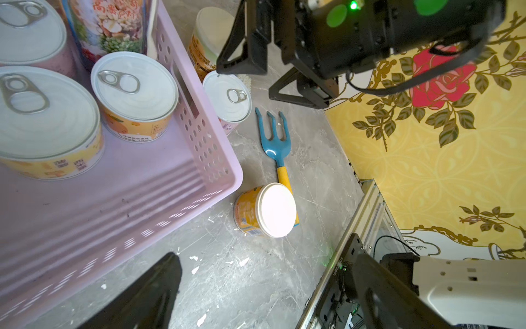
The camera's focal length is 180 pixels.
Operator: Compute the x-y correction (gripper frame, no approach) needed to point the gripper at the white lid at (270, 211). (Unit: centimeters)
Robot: right 0.9 cm; down 7.4 cm
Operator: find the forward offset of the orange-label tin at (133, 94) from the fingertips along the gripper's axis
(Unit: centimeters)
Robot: approximately 13.4 cm
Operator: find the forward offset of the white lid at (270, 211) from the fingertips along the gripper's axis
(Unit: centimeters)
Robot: approximately 12.0 cm
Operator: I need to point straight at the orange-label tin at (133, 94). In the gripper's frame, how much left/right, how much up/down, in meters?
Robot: left 0.134 m; up 0.059 m
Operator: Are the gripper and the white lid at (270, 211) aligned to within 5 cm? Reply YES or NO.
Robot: NO
